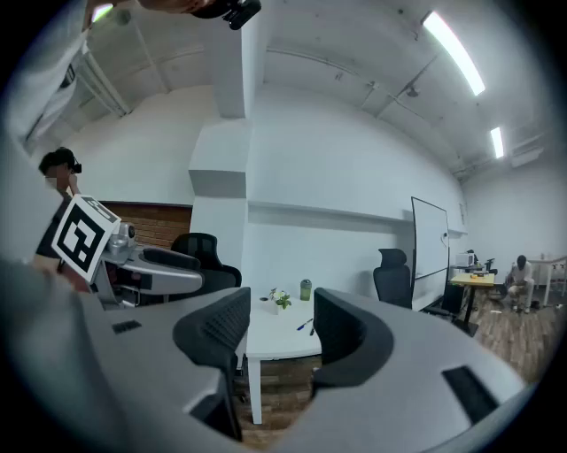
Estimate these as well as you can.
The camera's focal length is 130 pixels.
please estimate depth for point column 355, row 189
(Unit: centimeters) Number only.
113.9
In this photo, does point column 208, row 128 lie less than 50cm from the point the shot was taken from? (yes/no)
no
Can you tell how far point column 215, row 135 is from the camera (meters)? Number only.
0.806
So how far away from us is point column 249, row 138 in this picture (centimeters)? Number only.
84.4
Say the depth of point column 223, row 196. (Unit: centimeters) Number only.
90.7
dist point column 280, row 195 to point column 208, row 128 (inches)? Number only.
30.1
